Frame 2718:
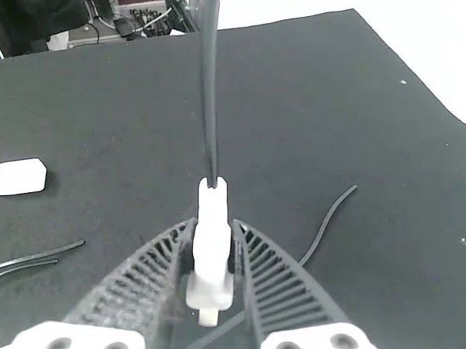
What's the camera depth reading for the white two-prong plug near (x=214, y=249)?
~11.7 cm
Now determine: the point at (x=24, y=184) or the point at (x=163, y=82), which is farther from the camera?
the point at (x=163, y=82)
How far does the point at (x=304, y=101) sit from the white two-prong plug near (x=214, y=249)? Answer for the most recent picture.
~36.5 cm
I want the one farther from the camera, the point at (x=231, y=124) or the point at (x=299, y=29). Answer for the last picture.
the point at (x=299, y=29)
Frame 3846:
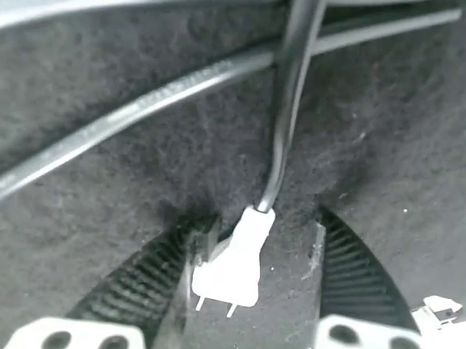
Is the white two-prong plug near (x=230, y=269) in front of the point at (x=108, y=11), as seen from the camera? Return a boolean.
false
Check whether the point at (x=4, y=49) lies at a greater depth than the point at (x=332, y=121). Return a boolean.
false
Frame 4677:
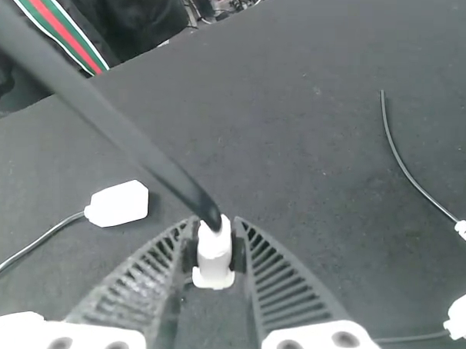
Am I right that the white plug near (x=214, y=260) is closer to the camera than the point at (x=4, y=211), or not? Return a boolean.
true
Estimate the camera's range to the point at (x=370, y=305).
~21.7 cm
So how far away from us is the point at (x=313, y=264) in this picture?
~23.8 cm
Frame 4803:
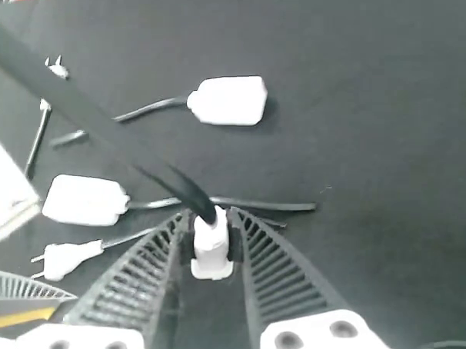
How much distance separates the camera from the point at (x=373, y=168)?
~22.1 cm
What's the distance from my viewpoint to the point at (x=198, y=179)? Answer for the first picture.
~37.8 cm
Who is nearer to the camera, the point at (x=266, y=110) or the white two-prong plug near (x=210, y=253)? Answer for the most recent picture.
the white two-prong plug near (x=210, y=253)
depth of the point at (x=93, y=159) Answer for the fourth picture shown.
~28.0 cm
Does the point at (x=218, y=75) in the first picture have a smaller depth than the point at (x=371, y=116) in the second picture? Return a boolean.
false
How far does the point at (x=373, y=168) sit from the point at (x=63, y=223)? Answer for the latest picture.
~22.3 cm
